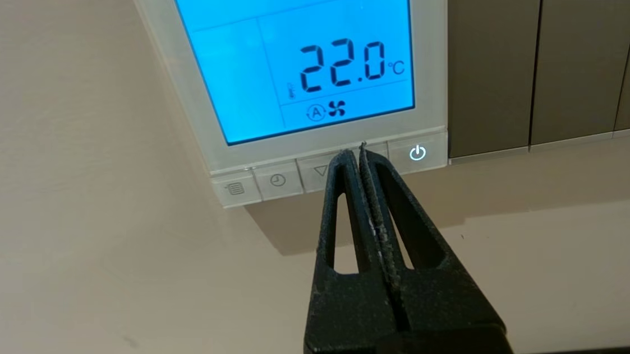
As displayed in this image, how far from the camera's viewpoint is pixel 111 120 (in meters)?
0.13

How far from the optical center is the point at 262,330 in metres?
0.20

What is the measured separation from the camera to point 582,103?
0.13 meters

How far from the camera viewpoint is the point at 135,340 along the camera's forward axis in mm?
199

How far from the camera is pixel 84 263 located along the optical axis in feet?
0.56

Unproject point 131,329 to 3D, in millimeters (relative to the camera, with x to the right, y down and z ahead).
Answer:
(-100, 83, 194)

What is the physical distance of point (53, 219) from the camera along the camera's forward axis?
0.15m

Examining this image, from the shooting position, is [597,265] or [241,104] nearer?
[241,104]

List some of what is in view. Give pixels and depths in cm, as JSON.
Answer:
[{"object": "down-triangle button", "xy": [319, 169], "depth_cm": 12.9}, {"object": "lit power button", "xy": [418, 153], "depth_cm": 12.7}]

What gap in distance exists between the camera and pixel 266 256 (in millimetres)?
171

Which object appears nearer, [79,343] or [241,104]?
[241,104]

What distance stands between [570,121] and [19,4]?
7.43 inches

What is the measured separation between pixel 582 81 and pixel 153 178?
162 millimetres

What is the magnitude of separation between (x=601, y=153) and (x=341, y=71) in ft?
0.40

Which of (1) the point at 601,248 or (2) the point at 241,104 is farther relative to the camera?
(1) the point at 601,248

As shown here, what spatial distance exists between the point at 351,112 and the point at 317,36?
0.03 meters

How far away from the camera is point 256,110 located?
0.387ft

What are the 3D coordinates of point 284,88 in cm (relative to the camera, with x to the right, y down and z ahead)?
(-1.0, -2.8, 11.5)
